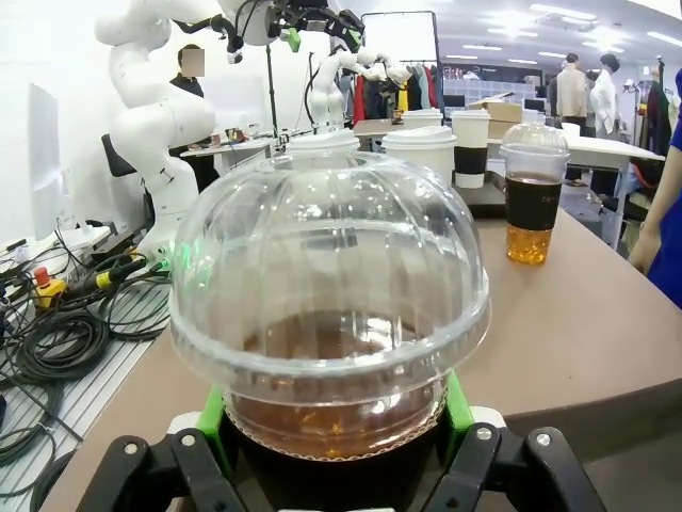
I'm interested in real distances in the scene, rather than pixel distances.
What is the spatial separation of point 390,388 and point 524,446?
0.145ft

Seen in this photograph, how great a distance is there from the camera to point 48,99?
78.8 centimetres

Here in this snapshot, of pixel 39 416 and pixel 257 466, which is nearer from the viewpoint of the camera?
pixel 257 466

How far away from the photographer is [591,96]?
10.492 ft

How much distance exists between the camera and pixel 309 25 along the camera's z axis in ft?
1.651

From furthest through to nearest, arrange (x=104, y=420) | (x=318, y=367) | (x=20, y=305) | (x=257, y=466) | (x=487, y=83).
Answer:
1. (x=487, y=83)
2. (x=20, y=305)
3. (x=104, y=420)
4. (x=257, y=466)
5. (x=318, y=367)

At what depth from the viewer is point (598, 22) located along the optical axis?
4.157 m

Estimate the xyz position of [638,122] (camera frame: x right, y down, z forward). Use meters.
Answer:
(4.006, -1.956, 3.836)

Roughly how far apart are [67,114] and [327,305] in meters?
3.247

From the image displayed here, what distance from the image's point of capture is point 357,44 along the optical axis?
0.502m

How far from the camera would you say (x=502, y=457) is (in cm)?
8.8

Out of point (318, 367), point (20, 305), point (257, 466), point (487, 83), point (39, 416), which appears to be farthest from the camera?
point (487, 83)

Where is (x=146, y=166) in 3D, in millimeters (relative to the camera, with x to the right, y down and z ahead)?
(-407, -209, 717)

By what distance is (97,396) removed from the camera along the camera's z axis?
479 mm

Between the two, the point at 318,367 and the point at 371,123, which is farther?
the point at 371,123

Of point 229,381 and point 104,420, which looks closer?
point 229,381

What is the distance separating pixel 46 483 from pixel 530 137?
71.1 cm

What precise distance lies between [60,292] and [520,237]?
928mm

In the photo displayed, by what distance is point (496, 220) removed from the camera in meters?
0.631

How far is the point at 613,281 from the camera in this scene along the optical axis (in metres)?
0.406

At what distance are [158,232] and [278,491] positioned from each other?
81.1 centimetres

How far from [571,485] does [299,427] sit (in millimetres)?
69

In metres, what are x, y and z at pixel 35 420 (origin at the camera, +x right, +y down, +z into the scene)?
(-0.455, 0.228, 0.411)
